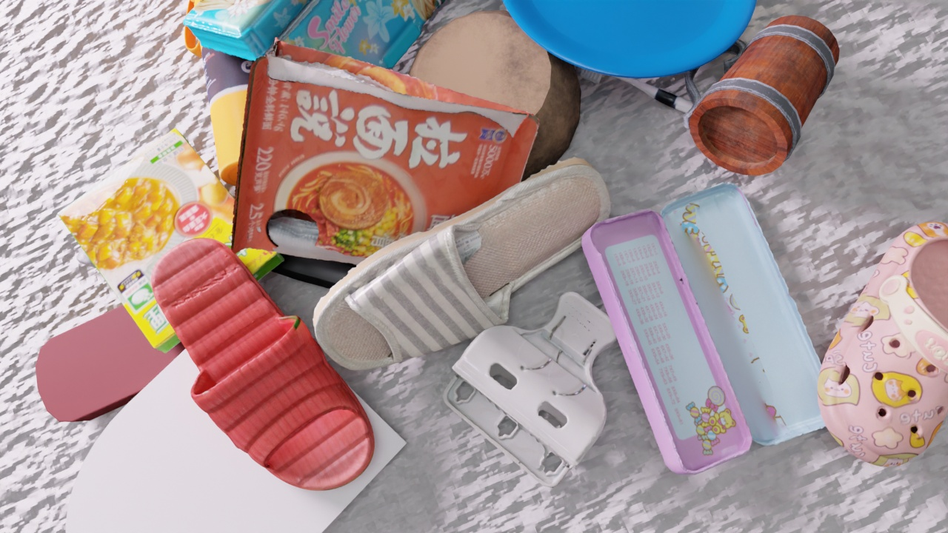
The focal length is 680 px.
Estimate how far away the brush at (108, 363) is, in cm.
63.6
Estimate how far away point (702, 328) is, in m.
0.53
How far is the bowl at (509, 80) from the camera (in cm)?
60.1
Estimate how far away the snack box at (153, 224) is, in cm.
61.5
